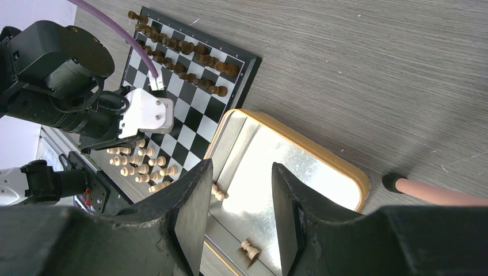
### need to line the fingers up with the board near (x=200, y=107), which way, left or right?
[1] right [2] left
[2] left

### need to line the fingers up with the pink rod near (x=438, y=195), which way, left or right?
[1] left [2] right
[2] right

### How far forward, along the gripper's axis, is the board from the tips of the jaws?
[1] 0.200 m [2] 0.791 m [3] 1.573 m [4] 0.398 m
[1] 0.200 m

